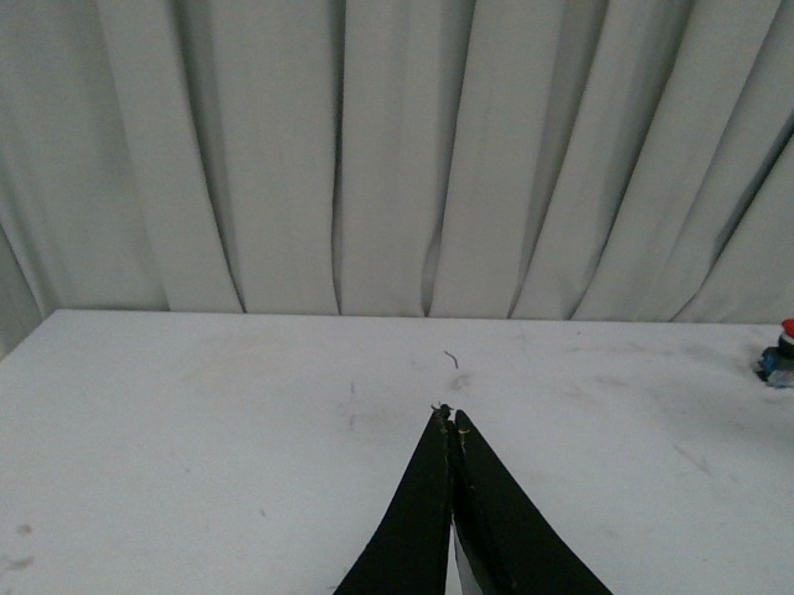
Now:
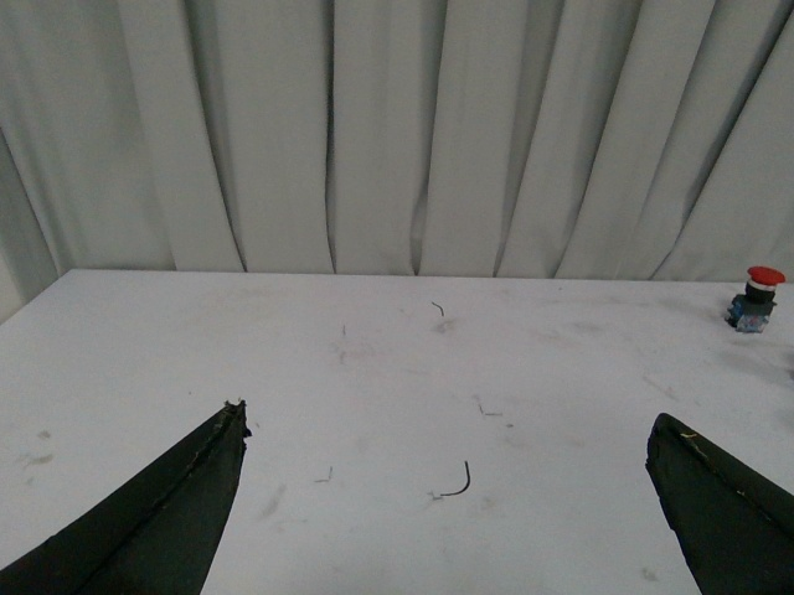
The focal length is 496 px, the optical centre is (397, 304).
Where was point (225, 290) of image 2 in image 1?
[222, 336]
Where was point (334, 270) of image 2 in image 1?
[339, 311]
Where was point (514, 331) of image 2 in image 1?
[533, 387]
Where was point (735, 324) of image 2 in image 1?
[765, 377]
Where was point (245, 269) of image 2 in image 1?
[243, 310]
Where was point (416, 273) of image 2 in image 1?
[426, 314]
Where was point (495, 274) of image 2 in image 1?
[510, 316]
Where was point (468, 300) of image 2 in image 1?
[483, 348]
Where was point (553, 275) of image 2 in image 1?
[571, 317]
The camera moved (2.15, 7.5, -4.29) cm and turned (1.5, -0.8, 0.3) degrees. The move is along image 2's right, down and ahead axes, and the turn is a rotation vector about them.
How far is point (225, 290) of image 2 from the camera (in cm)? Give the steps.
Same point in image 1: (222, 336)
Lens distortion: small
Corrected for the turn = (222, 336) rotated by (-1.5, 0.8, -0.3) degrees = (230, 350)
Disparity in y = 350 − 290 = 60 px
Pixels from centre = 350 − 304 = 46 px
Depth = (focal length × move down − pixels from centre × move ahead) ÷ disparity = (496 × 7.5 − 46 × (-4.29)) ÷ 60 = (3720 − (-197.34)) ÷ 60 = 3917.34 ÷ 60 = 65.3 cm
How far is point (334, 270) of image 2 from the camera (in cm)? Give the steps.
Same point in image 1: (339, 311)
Lens distortion: small
Corrected for the turn = (339, 311) rotated by (-1.5, 0.8, -0.3) degrees = (346, 324)
Disparity in y = 324 − 270 = 54 px
Pixels from centre = 324 − 304 = 20 px
Depth = (focal length × move down − pixels from centre × move ahead) ÷ disparity = (496 × 7.5 − 20 × (-4.29)) ÷ 54 = (3720 − (-85.8)) ÷ 54 = 3805.8 ÷ 54 = 70.5 cm
